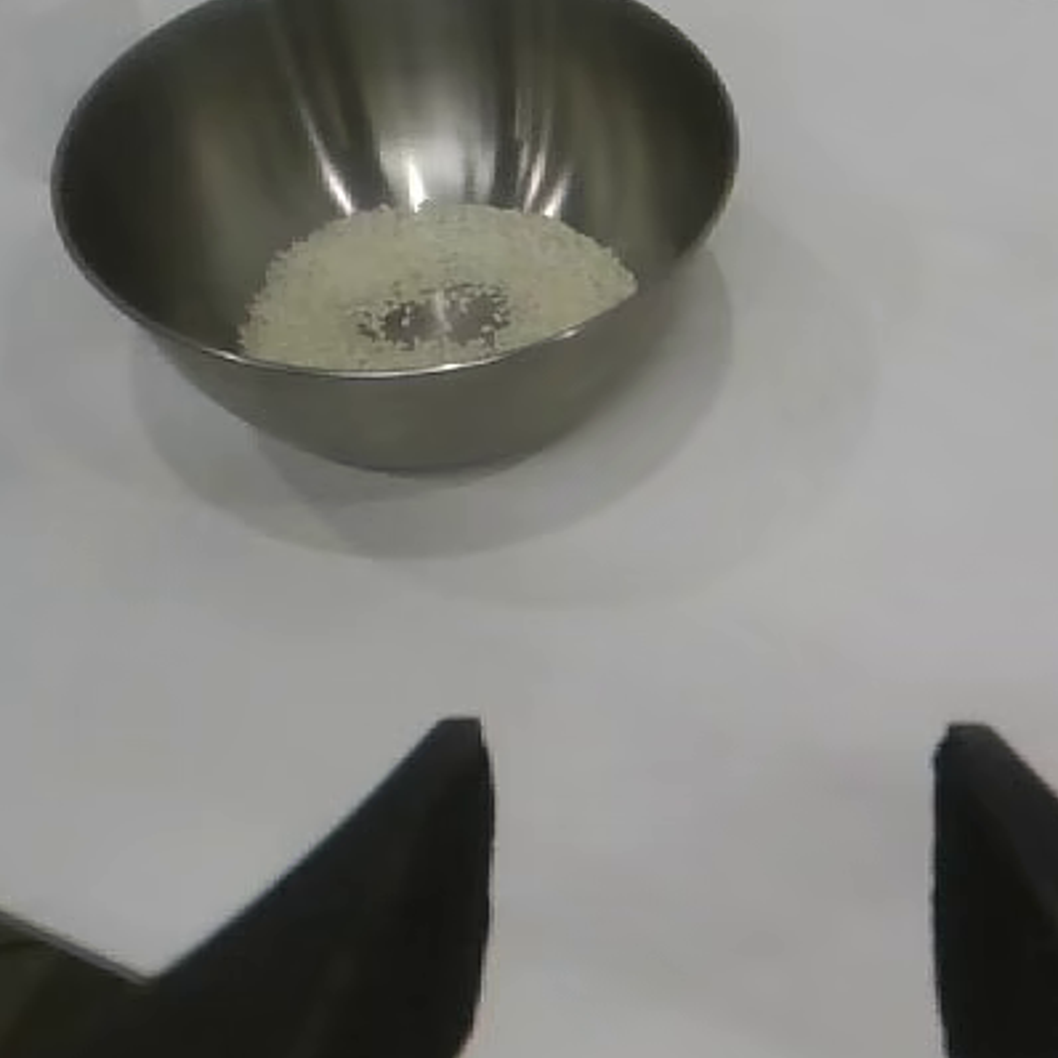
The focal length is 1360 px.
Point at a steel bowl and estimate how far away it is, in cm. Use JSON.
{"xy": [408, 81], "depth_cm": 53.5}
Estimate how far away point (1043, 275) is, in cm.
55.0
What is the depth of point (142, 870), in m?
0.379
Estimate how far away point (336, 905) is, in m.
0.088
